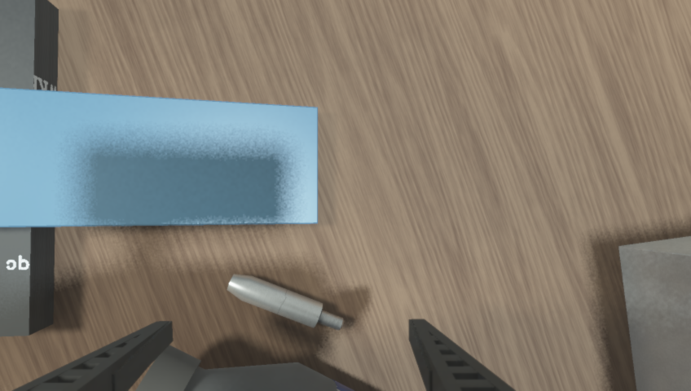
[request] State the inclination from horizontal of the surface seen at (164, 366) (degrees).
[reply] 57 deg
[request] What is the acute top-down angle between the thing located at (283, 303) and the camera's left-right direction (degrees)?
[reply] 22 deg
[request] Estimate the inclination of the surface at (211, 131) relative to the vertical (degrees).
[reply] 81 deg
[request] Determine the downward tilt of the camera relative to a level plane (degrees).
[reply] 83 deg
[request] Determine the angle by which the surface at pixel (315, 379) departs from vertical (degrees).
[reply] 4 deg
